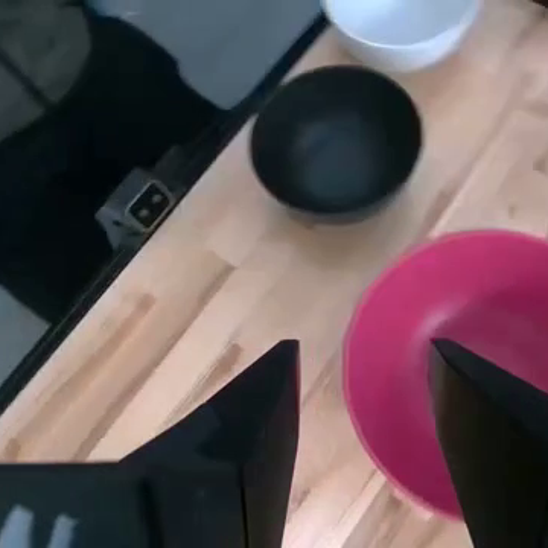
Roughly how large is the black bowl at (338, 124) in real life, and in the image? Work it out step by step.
Real size: about 14.4 cm
Edges: (266, 106), (408, 177)
Size in the image = sqrt((408 - 266)^2 + (177 - 106)^2) = 159 px
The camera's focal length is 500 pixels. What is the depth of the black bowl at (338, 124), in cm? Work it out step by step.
Depth = focal length * real size / size in the image = 500 * 14.4 / 159 = 45.3 cm
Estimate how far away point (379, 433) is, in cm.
29.1
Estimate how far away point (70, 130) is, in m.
0.782
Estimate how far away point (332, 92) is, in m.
0.461
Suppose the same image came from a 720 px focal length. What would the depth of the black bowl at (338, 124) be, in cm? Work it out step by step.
Depth = focal length * real size / size in the image = 720 * 14.4 / 159 = 65.2 cm
